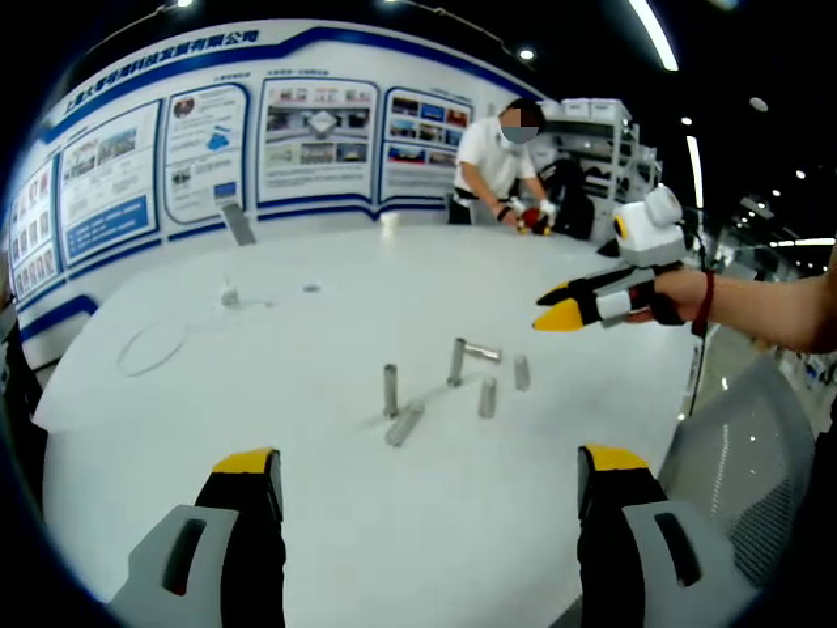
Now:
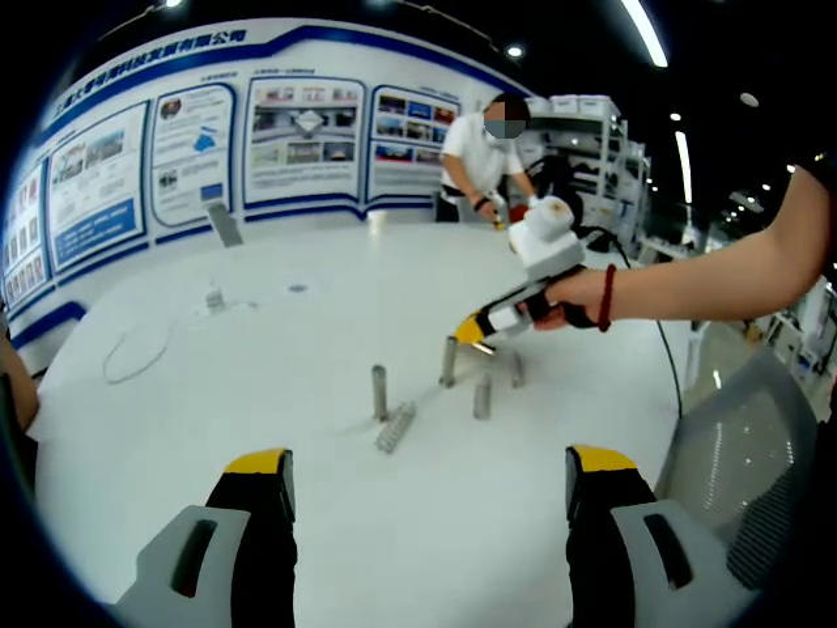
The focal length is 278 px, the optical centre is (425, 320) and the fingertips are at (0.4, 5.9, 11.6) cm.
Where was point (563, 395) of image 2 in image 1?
[567, 397]
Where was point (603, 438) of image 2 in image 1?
[611, 439]
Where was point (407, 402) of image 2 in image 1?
[416, 400]
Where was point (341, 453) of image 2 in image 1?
[350, 448]
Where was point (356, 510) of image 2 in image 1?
[362, 502]
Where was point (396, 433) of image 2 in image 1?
[405, 429]
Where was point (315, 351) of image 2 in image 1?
[329, 349]
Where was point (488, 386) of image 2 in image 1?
[493, 387]
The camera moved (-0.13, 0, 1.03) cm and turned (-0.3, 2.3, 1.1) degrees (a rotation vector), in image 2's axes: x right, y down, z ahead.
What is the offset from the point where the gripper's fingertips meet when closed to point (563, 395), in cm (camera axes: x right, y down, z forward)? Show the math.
In image 1: (567, 397)
Lens distortion: too large to triangulate
Estimated depth ≈ 28.4 cm
Right of the camera ≈ 15.9 cm
Down from the camera ≈ 8.6 cm
Offset = (right, down, depth) - fingertips = (15.9, 8.6, 28.4) - (0.4, 5.9, 11.6) = (15.5, 2.7, 16.8) cm
Between the fingers? no
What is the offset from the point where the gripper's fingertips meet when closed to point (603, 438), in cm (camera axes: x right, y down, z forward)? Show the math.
In image 1: (611, 439)
Lens distortion: too large to triangulate
Estimated depth ≈ 22.3 cm
Right of the camera ≈ 18.3 cm
Down from the camera ≈ 12.1 cm
Offset = (right, down, depth) - fingertips = (18.3, 12.1, 22.3) - (0.4, 5.9, 11.6) = (17.9, 6.2, 10.7) cm
Between the fingers? no
